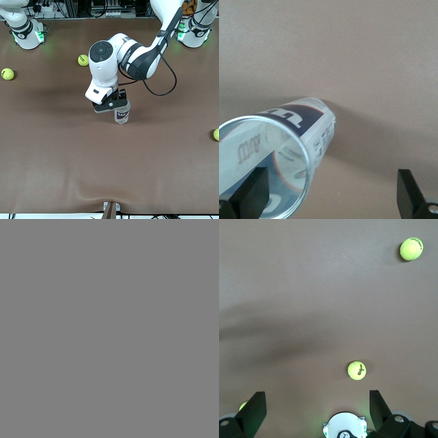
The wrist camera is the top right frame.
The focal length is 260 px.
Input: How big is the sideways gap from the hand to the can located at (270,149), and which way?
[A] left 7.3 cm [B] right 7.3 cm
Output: [A]
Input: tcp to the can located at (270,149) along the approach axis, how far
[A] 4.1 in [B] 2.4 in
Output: [A]
